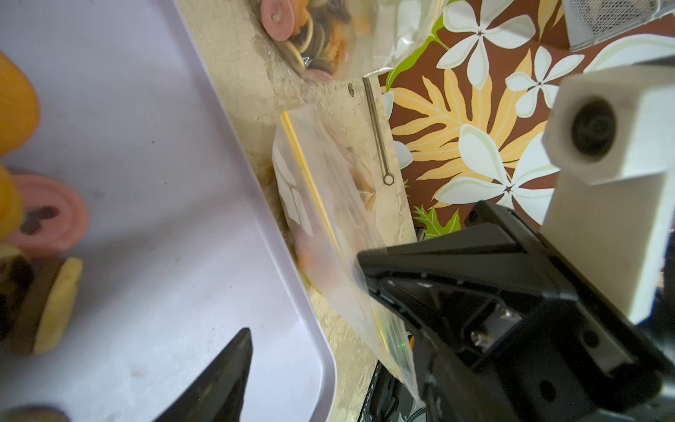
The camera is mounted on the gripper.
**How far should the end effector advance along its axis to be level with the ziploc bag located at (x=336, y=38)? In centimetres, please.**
Something like 20.5 centimetres.

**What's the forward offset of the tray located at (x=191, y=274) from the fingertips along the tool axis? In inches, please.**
1.8 inches ahead.

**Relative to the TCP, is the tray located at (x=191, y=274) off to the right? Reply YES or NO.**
NO

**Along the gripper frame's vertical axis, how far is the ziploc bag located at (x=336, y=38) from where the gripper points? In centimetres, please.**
Go 12.1 centimetres up.

